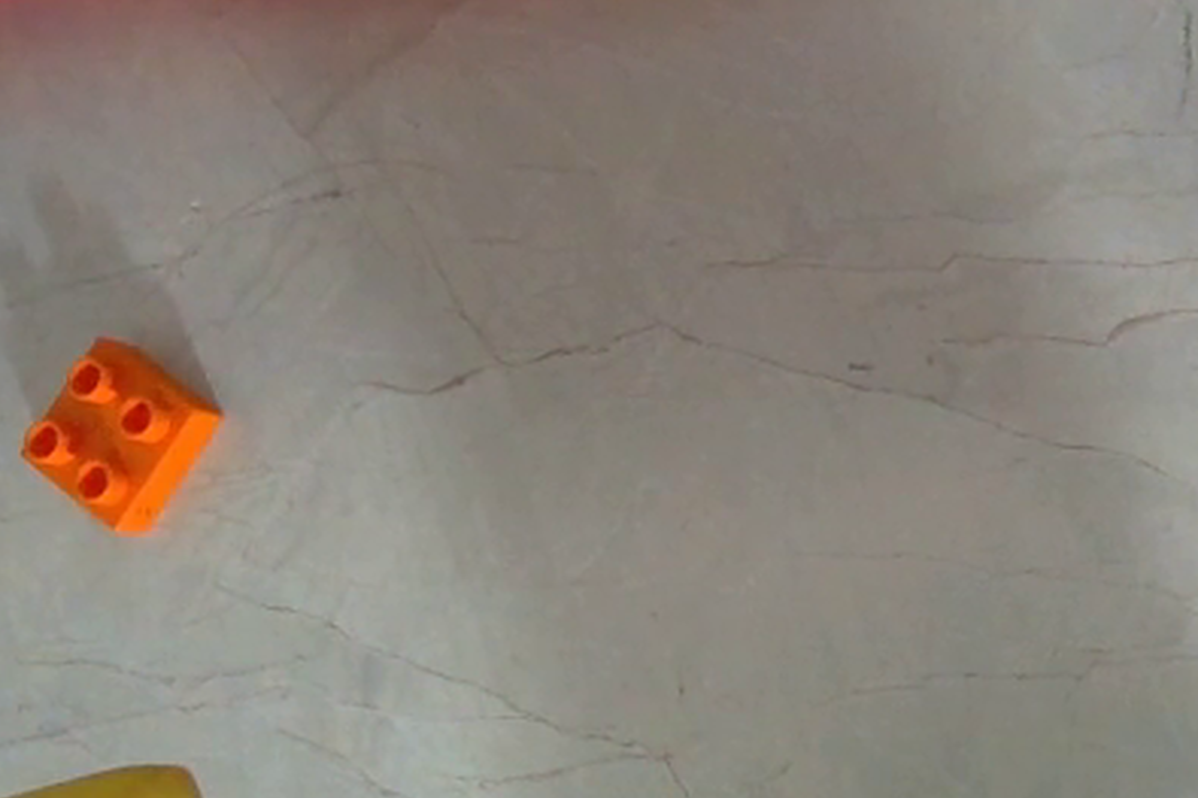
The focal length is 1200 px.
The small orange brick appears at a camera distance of 250 millimeters.
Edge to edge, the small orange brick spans 33 millimeters.
